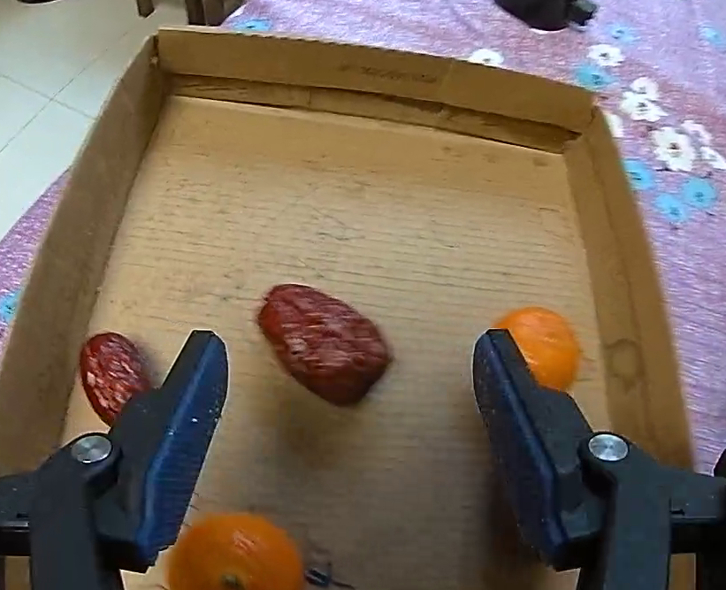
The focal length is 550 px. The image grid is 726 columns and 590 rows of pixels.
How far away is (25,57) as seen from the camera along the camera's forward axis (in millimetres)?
1266

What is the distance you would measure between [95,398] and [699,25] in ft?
1.520

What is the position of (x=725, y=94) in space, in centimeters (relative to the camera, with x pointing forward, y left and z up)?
(29.7, -25.2, 12.6)

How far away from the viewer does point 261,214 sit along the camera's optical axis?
0.205m

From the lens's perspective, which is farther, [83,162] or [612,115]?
[612,115]

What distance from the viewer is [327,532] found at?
0.515 feet

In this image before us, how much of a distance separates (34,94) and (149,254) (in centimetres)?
138.7

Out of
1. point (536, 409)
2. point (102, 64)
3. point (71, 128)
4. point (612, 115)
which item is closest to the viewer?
point (536, 409)

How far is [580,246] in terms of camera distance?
225 millimetres

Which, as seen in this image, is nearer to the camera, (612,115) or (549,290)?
(549,290)

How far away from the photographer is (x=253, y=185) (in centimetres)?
21.1

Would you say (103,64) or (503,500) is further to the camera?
(103,64)

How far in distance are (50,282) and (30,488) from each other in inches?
3.73

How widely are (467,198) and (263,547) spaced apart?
0.522 feet

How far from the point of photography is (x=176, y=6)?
1399 millimetres

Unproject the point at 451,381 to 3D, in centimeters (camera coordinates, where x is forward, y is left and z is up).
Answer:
(18.7, -3.0, -3.1)

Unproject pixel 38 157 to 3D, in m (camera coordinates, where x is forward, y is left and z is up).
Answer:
(1.117, 0.782, 0.301)

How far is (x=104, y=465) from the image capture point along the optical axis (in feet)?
0.252

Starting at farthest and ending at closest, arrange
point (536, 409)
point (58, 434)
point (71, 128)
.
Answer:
1. point (71, 128)
2. point (58, 434)
3. point (536, 409)

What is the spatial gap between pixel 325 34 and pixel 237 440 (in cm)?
20.5

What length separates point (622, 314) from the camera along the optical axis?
0.195m

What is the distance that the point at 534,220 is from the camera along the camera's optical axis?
0.227 meters

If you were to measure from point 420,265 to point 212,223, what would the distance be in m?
0.080
